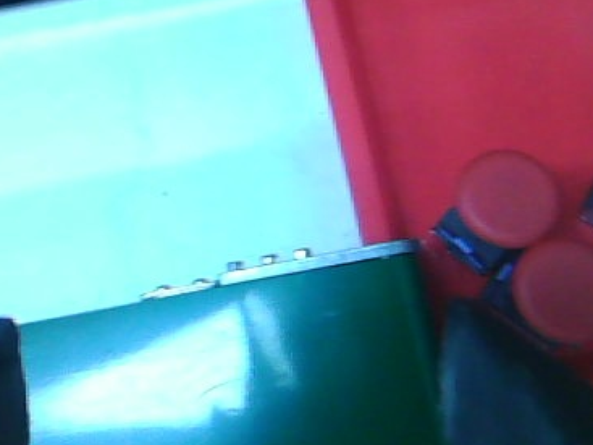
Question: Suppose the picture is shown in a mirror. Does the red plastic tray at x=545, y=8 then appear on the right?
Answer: no

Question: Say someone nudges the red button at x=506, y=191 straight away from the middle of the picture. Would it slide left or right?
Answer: right

